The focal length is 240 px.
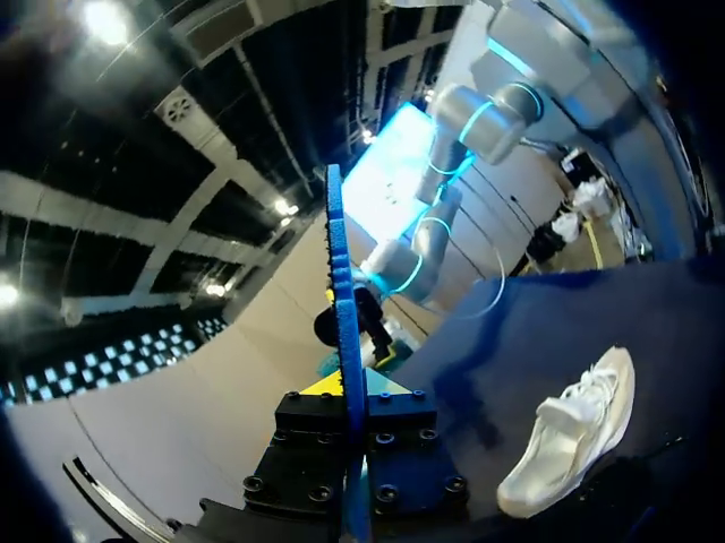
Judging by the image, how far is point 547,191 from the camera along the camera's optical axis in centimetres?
200.2

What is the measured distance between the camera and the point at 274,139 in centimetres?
422.2

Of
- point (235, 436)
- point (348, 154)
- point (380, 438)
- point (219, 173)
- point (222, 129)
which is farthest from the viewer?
point (348, 154)

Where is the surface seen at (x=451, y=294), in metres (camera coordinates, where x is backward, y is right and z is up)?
(-2.088, 0.841, -0.159)

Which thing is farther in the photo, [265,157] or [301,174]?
[301,174]

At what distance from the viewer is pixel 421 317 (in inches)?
89.74

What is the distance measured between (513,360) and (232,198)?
18.061 ft

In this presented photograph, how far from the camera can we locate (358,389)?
76 mm

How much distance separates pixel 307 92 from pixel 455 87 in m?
5.007

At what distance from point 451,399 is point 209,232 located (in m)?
5.650

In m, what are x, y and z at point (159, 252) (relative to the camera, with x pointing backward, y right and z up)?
(-3.710, -4.215, 0.518)

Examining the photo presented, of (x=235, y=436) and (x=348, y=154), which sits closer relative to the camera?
(x=235, y=436)

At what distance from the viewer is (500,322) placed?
64.5 centimetres

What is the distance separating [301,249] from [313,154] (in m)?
4.055

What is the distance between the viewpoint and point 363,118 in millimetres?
5401

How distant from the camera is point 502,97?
0.328 meters

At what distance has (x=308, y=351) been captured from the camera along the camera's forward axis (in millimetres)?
2488

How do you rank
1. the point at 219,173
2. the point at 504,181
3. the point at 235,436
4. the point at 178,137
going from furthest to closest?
the point at 219,173, the point at 178,137, the point at 504,181, the point at 235,436

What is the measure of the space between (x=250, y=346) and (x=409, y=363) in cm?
229.9

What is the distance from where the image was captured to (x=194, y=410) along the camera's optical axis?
4.979ft

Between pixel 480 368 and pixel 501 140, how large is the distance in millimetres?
554

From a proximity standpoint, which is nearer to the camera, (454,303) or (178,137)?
(454,303)

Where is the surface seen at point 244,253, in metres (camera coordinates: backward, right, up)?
(-6.120, -3.224, 0.656)
